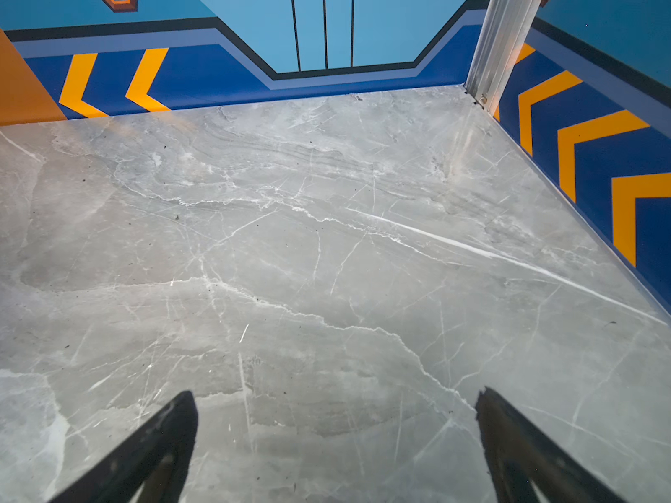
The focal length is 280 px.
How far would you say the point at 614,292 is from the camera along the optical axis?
196mm

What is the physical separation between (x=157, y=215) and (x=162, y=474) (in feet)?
0.71

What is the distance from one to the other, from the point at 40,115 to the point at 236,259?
396mm

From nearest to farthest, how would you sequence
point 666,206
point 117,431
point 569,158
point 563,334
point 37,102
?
1. point 117,431
2. point 563,334
3. point 666,206
4. point 569,158
5. point 37,102

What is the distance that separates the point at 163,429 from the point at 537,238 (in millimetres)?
261

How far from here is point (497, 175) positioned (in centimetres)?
26.9

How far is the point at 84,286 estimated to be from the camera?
208 mm

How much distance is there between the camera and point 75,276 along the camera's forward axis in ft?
0.70

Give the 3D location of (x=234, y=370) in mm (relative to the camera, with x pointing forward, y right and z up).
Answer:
(173, -61, -67)

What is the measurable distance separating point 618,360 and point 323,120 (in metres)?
0.32

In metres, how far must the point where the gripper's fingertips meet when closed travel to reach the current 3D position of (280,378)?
0.08

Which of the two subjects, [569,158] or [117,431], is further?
[569,158]

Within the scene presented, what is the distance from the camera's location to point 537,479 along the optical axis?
0.223 ft

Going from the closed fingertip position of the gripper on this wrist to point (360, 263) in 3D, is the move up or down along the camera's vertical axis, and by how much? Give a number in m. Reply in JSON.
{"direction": "up", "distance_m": 0.039}

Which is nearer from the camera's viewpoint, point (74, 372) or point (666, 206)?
point (74, 372)

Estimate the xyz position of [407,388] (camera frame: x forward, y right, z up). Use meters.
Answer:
(0.165, 0.042, -0.074)

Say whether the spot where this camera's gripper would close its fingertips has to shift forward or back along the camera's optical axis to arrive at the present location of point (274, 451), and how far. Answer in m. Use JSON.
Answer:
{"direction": "forward", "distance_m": 0.054}

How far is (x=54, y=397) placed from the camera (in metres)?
0.17

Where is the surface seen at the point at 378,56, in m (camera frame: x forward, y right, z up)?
(0.378, 0.058, 0.250)

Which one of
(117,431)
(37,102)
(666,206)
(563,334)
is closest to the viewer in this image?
(117,431)

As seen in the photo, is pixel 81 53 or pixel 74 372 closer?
pixel 74 372

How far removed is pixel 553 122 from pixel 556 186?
0.07 m

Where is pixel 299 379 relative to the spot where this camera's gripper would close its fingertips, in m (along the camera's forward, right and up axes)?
(0.073, -0.021, -0.023)

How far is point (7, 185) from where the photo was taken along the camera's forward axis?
0.28 metres

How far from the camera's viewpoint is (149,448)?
0.07m

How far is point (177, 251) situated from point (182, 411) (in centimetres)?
16.5

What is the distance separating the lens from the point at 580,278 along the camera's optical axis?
0.20 m
